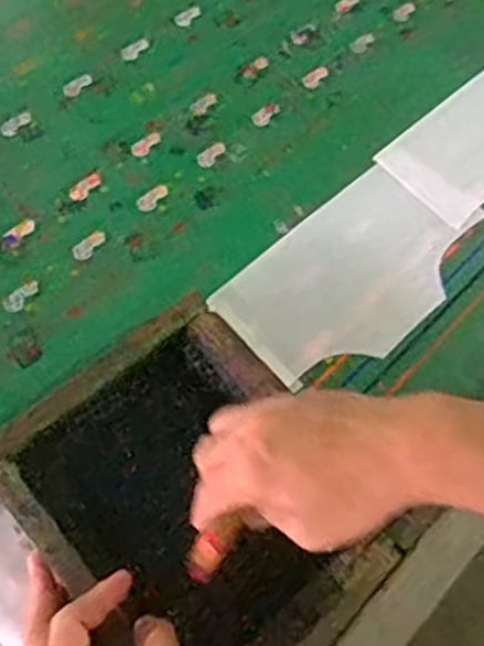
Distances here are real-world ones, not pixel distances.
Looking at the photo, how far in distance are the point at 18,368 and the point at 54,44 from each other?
14.36 inches

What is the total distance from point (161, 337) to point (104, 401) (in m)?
0.066

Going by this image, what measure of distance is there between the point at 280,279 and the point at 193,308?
0.407 feet

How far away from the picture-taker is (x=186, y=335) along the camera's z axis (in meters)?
0.635

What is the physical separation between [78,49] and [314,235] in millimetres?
318

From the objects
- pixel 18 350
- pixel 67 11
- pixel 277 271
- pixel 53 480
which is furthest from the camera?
pixel 67 11

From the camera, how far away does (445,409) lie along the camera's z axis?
1.525 ft

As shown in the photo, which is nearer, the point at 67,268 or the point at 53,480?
the point at 53,480

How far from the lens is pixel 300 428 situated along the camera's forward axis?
48.0 cm

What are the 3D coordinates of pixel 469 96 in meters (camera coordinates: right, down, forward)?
(0.243, -0.243, 0.858)

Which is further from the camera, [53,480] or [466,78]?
[466,78]

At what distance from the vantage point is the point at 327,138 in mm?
817

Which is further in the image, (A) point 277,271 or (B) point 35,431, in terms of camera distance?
(A) point 277,271

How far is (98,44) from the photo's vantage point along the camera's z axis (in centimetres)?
82.1

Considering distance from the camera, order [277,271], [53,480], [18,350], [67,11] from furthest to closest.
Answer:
[67,11]
[277,271]
[18,350]
[53,480]

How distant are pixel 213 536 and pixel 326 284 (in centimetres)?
29.6

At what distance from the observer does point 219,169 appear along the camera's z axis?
0.765m

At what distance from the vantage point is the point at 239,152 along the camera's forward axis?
77.3 cm

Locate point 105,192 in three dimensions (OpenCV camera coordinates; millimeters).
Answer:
(-126, -121, 735)

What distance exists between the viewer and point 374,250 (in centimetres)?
75.4

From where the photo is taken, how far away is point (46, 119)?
30.33 inches

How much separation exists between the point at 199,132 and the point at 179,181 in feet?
0.195

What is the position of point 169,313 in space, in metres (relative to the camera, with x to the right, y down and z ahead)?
(-0.057, -0.008, 0.636)
